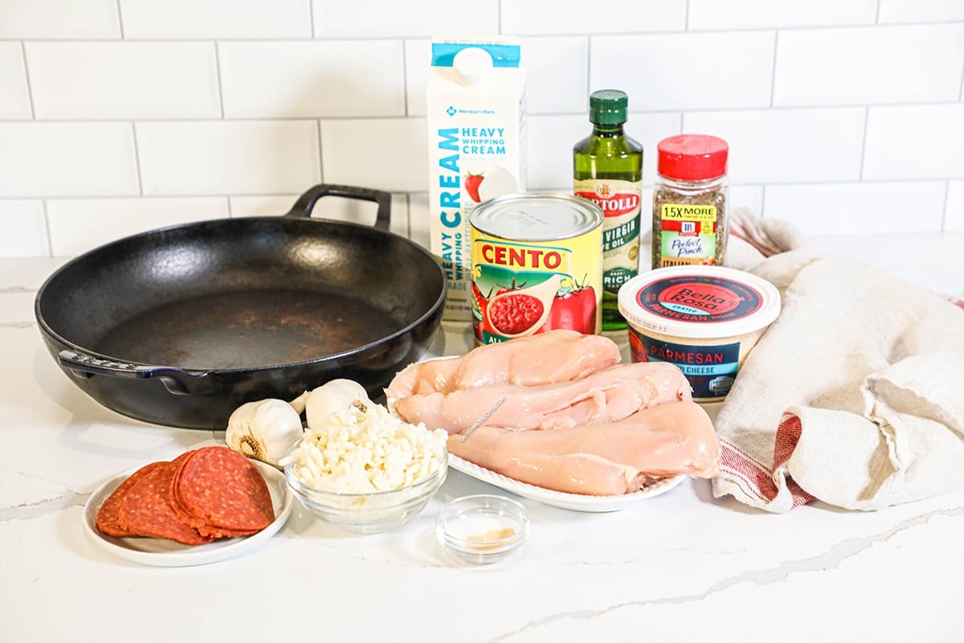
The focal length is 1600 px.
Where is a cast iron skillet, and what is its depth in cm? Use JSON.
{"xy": [242, 313], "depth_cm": 129.8}
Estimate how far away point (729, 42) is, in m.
1.37
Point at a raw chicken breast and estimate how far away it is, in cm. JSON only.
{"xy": [550, 401], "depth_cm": 109.8}
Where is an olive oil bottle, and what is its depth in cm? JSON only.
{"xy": [611, 192], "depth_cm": 124.6}
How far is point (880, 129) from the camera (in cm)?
141.2
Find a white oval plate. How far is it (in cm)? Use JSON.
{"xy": [562, 496], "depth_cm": 104.1}
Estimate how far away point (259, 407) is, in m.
1.10
